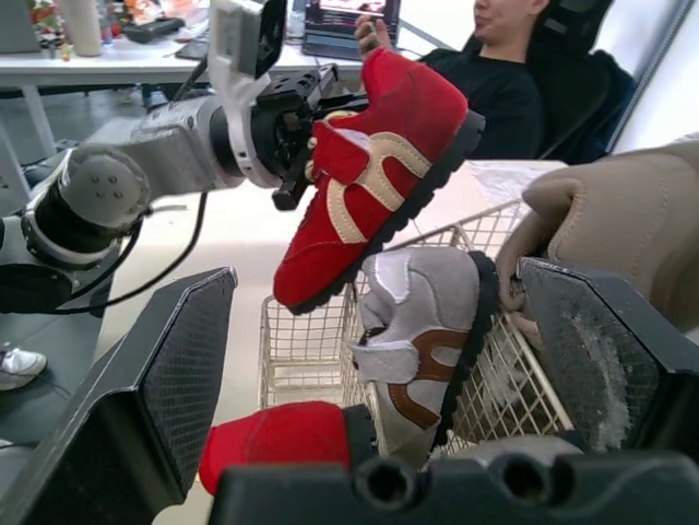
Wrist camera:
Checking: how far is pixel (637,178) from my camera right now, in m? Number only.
0.142
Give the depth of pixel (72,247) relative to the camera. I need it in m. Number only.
0.306
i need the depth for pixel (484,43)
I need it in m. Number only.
1.032
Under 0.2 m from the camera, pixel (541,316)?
yes
